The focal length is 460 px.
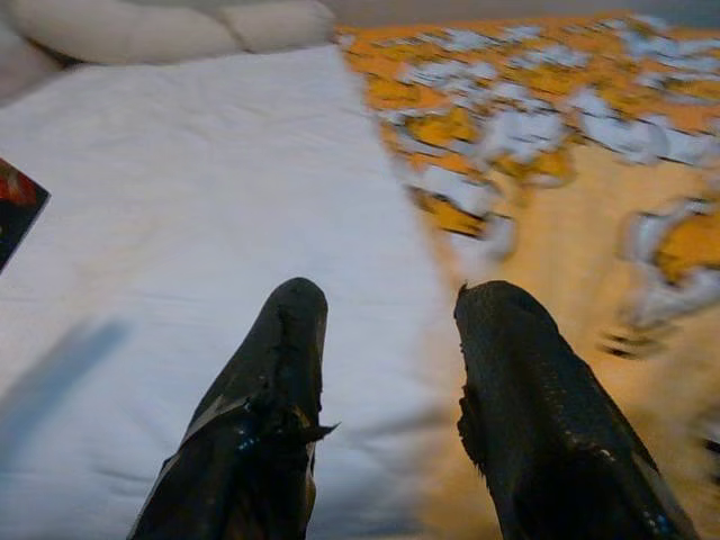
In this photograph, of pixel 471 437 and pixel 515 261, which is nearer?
pixel 471 437

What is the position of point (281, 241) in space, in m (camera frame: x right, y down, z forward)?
(-0.077, -0.027, 0.459)

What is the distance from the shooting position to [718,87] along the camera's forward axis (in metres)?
0.73

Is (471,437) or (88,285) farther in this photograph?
(88,285)

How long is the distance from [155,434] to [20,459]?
0.280 ft

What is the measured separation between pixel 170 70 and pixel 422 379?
0.99 metres

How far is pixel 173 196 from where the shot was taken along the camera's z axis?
0.55m

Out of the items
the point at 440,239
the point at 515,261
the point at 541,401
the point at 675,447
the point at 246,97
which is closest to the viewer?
the point at 541,401

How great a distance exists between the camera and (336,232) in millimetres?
465

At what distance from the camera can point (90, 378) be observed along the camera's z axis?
0.33m

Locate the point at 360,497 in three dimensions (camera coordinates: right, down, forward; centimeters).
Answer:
(0.1, 14.7, 29.2)

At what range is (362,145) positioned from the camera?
0.63 m

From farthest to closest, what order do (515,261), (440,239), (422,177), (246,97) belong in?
(246,97), (422,177), (440,239), (515,261)

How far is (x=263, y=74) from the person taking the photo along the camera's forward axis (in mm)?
939

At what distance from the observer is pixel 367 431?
11.81 inches

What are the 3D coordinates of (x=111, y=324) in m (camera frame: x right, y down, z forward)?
(-0.203, 0.046, 0.375)

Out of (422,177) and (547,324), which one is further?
(422,177)

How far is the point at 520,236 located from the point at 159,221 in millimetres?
376

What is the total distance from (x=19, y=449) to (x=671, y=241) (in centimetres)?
51.3

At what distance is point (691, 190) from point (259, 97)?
680 millimetres

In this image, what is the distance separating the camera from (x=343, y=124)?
697mm

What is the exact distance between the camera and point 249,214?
504 millimetres

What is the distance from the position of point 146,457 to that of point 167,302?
139mm
